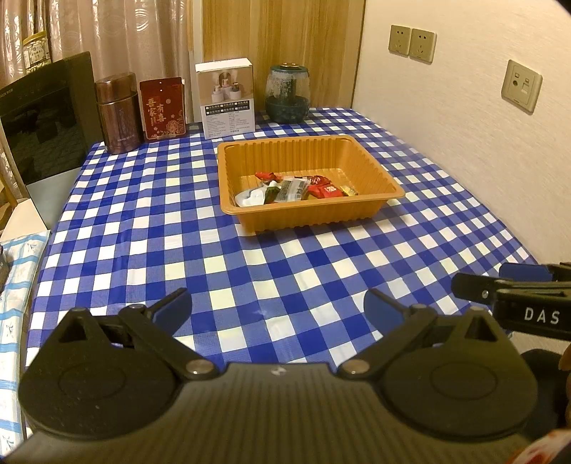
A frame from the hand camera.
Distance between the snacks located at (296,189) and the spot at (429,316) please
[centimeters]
35.9 centimeters.
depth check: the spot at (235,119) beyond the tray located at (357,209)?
Yes.
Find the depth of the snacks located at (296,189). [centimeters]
42.6 centimeters.
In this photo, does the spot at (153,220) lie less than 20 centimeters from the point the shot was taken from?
No.
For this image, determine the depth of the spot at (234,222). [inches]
16.1 inches.
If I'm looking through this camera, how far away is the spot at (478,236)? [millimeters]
398 millimeters.
